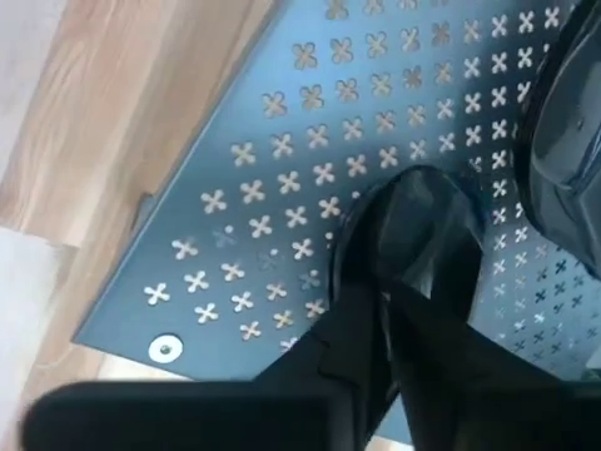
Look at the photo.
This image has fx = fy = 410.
depth to the perforated shelf @ <314, 163> (centimeters):
12.5
distance camera to the small black plate @ <410, 232> (centimeters):
11.6
distance camera to the point at <248, 376> (centimeters):
14.0
distance camera to the point at <364, 259> (centimeters):
11.9
